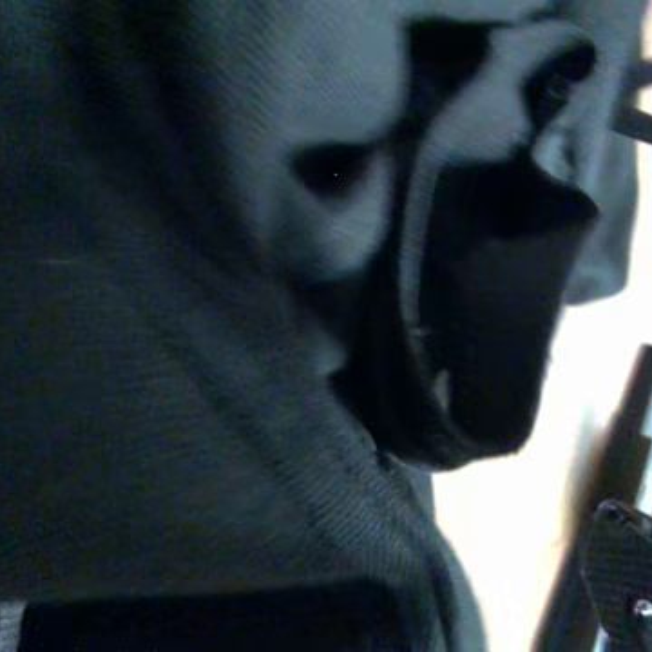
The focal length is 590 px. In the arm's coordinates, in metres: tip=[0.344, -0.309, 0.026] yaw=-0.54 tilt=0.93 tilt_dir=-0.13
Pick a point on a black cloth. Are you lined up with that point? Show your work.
Black cloth: pixel (0, 332)
Where the gripper would land if lowered straight down: (173, 482)
Offset right in the image ≈ -0.036 m
Offset up in the image ≈ 0.034 m
Image right, in the arm's axes = (cos(yaw), sin(yaw)) = (cos(-0.54), sin(-0.54)) = (0.858, -0.514)
Image up, in the arm's axes = (-sin(yaw), cos(yaw)) = (0.514, 0.858)
Move = offset right · image right + offset up · image up = -0.036 · (0.858, -0.514) + 0.034 · (0.514, 0.858) = (-0.013, 0.048) m
Target = tip + move = (0.344, -0.309) + (-0.013, 0.048) = (0.331, -0.261) m
Distance to move = √((-0.013)² + 0.048²) = 0.050 m
Lined up (within 0.02 m)? 0.050 ≥ 0.02, so no
